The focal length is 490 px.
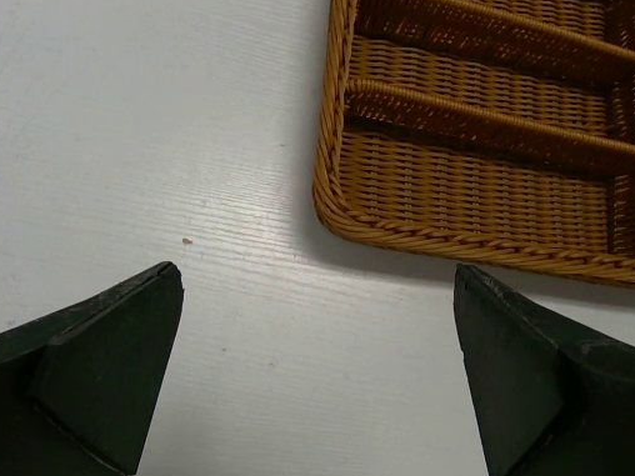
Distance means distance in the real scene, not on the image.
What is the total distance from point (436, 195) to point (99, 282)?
9.96 inches

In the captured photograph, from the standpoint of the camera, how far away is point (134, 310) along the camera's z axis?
0.118 m

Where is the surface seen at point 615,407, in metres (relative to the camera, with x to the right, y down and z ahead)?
(0.039, 0.022, 0.062)

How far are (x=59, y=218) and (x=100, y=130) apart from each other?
0.068 metres

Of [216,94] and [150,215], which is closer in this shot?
[150,215]

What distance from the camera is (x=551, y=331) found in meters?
0.090

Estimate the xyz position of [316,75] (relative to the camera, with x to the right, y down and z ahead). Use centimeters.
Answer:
(0.0, -13.1, 39.0)

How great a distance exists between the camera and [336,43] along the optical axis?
0.331 m

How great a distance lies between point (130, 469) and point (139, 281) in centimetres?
4.4

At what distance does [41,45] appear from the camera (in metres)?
0.354

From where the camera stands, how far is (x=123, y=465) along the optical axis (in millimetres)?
113

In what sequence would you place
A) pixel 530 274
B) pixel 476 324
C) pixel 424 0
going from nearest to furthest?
pixel 476 324, pixel 424 0, pixel 530 274

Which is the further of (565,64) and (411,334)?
(565,64)

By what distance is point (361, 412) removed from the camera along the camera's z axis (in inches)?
13.79

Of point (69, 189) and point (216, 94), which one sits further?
point (216, 94)

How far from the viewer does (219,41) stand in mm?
380

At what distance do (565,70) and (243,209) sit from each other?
303mm

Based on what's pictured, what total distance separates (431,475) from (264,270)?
18.9 cm

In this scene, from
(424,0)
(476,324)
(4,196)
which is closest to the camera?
(476,324)

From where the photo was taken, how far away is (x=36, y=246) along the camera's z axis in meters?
0.330

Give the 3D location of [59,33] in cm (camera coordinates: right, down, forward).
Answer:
(-19.0, -15.1, 35.8)

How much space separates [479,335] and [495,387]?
0.049 feet

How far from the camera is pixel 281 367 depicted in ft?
1.134
